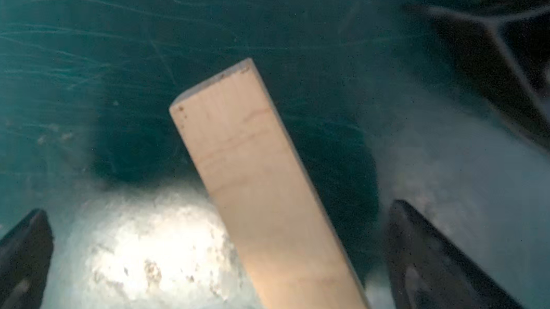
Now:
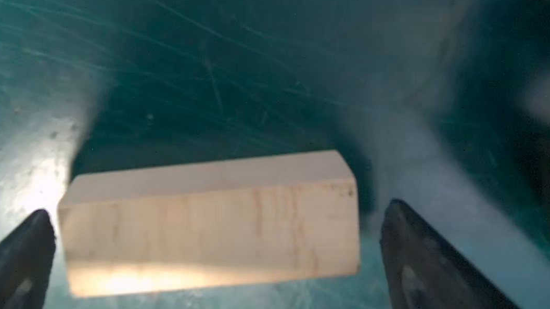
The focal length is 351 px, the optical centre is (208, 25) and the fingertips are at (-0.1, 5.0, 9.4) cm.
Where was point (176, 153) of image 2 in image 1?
[145, 132]
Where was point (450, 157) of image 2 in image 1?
[404, 74]
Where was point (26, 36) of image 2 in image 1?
[5, 58]
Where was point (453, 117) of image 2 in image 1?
[392, 33]
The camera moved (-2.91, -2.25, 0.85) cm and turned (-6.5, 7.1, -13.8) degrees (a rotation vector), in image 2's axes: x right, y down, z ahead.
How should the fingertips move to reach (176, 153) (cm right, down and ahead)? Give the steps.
Same point in image 1: (145, 132)
Lens distortion: small
With the camera's turn undone = (145, 132) rotated by (6.5, -7.1, 13.8) degrees = (82, 70)
Disparity in x = 82 − 176 = -94 px
Pixels from centre = 82 − 208 = -126 px
Depth = (focal length × move right − pixels from centre × move ahead) ÷ disparity = (351 × (-2.91) − (-126) × 0.85) ÷ (-94) = (-1021.41 − (-107.1)) ÷ (-94) = -914.31 ÷ (-94) = 9.7 cm
Right of the camera ≈ -0.9 cm
Down from the camera ≈ 3.3 cm
Offset = (right, down, depth) − fingertips = (-0.9, 3.3, 9.7) − (-0.1, 5.0, 9.4) = (-0.8, -1.7, 0.3) cm
If I closed now, would that point be between the fingertips? maybe
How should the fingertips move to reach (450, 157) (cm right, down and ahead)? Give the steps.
Same point in image 1: (404, 74)
Lens distortion: small
With the camera's turn undone = (404, 74) rotated by (6.5, -7.1, 13.8) degrees = (337, 70)
Disparity in x = 337 − 450 = -113 px
Pixels from centre = 337 − 208 = 129 px
Depth = (focal length × move right − pixels from centre × move ahead) ÷ disparity = (351 × (-2.91) − 129 × 0.85) ÷ (-113) = (-1021.41 − 109.65) ÷ (-113) = -1131.06 ÷ (-113) = 10.0 cm
Right of the camera ≈ 6.9 cm
Down from the camera ≈ 3.6 cm
Offset = (right, down, depth) − fingertips = (6.9, 3.6, 10.0) − (-0.1, 5.0, 9.4) = (7.0, -1.4, 0.6) cm
If I closed now, would that point be between the fingertips? no
